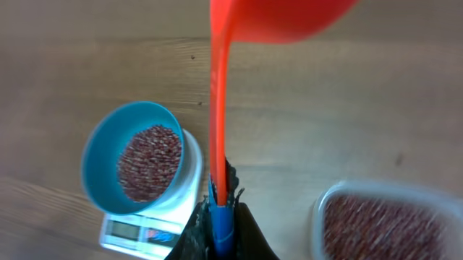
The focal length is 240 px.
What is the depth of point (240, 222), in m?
0.07
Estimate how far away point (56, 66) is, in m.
0.62
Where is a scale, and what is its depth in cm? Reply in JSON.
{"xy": [142, 234], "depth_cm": 38.1}
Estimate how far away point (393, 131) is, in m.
0.36
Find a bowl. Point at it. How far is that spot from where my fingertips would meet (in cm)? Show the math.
Where the fingertips would meet: pixel (229, 215), depth ≈ 9.5 cm
Bowl: pixel (139, 115), depth ≈ 38.6 cm
Forward = object depth - fingertip depth = 38.6 - 9.5 = 29.1 cm
Right of the fingertips ≈ -14.9 cm
Down from the fingertips ≈ -5.7 cm
Total distance = sqrt(forward^2 + right^2 + down^2) = sqrt(29.1^2 + (-14.9)^2 + (-5.7)^2) = 33.2 cm
